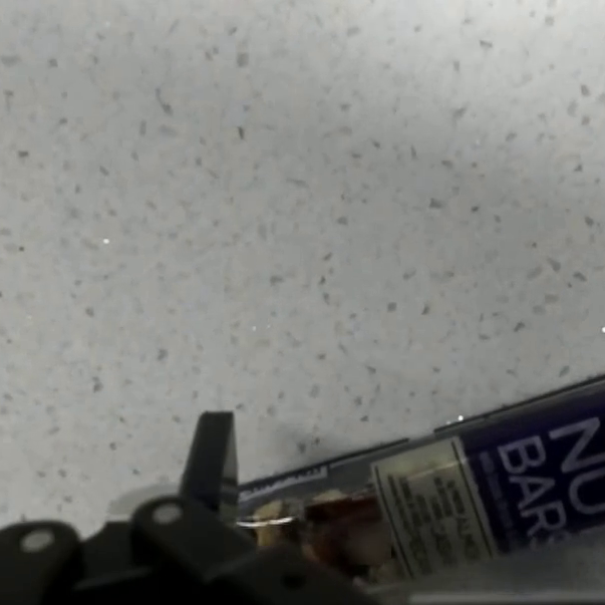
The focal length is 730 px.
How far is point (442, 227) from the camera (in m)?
0.18
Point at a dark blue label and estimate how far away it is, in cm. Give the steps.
Position in the image: (540, 455)
Opposite edges: (539, 408), (577, 532)
Size in the image = sqrt((577 - 539)**2 + (532 - 408)**2) = 130 px
Actual size ~ 3.1 cm
Distance from the camera = focal length * actual size / size in the image = 730 * 3.1 / 130 = 17.4 cm
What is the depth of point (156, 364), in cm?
19.6
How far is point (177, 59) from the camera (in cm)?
17.7
